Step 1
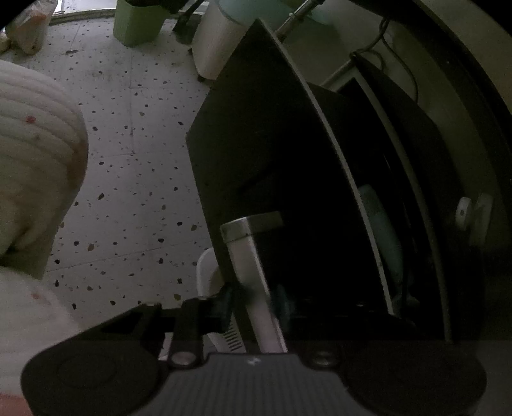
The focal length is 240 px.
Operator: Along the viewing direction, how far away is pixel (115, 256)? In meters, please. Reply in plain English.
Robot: The depth is 0.547 metres.
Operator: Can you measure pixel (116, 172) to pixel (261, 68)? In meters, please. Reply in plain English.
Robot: Roughly 0.624 metres in a straight line.
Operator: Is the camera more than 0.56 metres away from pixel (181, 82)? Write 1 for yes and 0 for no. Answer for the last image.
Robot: 1
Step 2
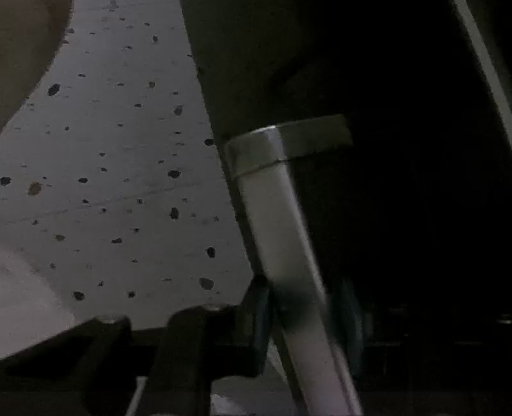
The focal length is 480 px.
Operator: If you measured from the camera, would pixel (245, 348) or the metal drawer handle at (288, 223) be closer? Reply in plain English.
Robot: I'd say pixel (245, 348).
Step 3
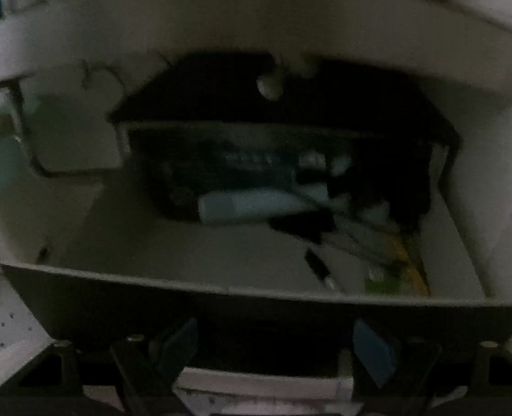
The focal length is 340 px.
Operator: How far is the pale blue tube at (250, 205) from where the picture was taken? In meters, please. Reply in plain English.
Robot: Roughly 0.432 metres.
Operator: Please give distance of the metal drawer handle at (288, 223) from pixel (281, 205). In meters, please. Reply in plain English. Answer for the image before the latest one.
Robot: 0.005 metres
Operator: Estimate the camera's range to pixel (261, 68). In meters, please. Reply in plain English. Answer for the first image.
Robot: Pixel (261, 68) sits about 0.137 metres away.
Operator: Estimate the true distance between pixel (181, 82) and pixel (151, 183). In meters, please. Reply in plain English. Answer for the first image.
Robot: It comes to 0.482 metres.
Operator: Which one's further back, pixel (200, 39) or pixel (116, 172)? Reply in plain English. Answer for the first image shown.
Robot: Pixel (200, 39), by depth.
